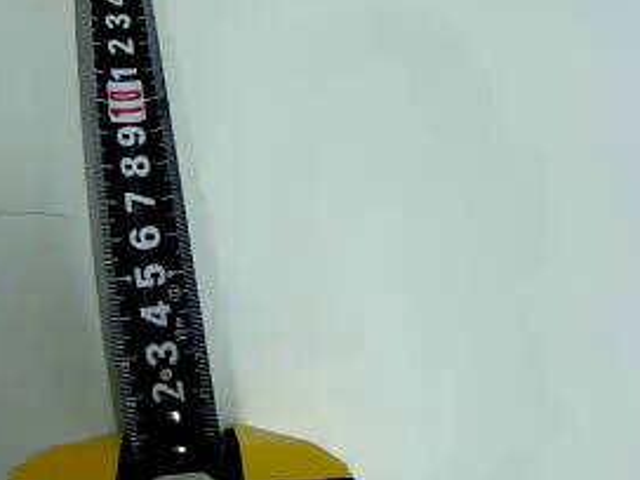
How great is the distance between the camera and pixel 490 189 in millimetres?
163

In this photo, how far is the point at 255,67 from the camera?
0.152 m

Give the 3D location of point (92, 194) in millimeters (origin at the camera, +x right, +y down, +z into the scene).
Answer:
(-66, -13, 133)

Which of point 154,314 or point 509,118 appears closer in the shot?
point 154,314

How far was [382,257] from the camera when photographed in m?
0.149

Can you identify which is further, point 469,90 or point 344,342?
point 469,90

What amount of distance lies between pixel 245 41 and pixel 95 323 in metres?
0.101

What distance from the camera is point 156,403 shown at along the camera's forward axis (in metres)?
0.111

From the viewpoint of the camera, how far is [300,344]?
13.9cm

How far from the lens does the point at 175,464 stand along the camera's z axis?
0.358 feet

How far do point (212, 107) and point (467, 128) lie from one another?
0.087 metres

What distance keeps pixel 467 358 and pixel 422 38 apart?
0.110 meters

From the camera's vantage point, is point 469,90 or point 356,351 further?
point 469,90

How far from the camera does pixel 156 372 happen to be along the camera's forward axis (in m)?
0.112

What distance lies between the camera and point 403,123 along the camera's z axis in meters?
0.160

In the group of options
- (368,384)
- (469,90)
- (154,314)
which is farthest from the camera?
(469,90)

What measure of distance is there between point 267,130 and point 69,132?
0.201 feet

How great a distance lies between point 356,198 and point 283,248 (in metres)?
0.027

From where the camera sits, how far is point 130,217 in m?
0.119

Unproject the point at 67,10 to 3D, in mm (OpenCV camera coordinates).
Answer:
(-84, -80, 142)

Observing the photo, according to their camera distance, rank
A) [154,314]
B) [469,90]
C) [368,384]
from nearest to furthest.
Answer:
[154,314], [368,384], [469,90]

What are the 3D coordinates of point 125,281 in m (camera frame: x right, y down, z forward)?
(-0.047, 0.011, 0.115)
